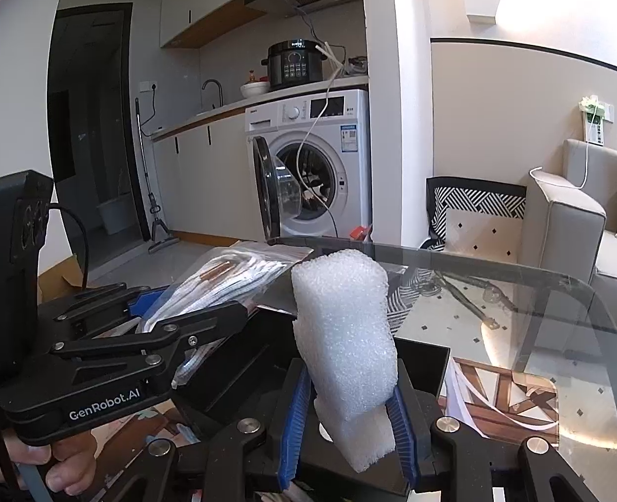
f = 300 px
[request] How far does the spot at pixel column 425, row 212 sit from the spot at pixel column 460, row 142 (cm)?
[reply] 43
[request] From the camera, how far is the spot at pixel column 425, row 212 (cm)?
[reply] 149
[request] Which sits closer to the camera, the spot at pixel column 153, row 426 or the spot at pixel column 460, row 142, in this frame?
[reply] spot at pixel column 153, row 426
